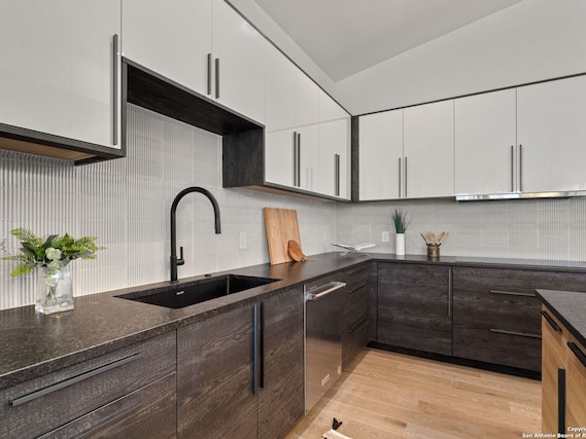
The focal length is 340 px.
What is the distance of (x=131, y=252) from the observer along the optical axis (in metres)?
1.62

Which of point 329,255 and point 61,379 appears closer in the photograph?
point 61,379

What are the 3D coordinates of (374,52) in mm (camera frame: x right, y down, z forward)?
(787, -1624, 3326)

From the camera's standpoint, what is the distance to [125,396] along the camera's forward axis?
3.02 feet

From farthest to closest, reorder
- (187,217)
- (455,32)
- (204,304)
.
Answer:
(455,32)
(187,217)
(204,304)

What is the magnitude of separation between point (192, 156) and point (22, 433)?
153 cm

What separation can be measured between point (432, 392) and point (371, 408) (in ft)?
1.68

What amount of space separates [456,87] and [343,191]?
145 centimetres

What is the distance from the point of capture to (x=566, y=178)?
2.69 m

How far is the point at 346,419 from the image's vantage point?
202cm

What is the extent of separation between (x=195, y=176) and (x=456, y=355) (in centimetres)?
247

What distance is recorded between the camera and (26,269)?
1.08 meters

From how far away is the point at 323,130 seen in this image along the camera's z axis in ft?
9.58

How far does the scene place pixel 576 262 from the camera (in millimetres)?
2797

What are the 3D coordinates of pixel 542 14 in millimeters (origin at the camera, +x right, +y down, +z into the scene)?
(2103, -1733, 2942)

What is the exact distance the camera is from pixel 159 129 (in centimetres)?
178

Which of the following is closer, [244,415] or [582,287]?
[244,415]

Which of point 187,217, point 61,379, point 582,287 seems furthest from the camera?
point 582,287

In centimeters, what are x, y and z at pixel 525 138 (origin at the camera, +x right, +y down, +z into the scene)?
(187, -66, 280)

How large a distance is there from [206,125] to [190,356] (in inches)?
53.4

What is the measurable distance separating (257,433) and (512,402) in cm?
176

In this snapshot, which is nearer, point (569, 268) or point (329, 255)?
point (569, 268)

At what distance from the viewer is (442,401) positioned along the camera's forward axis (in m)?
2.25
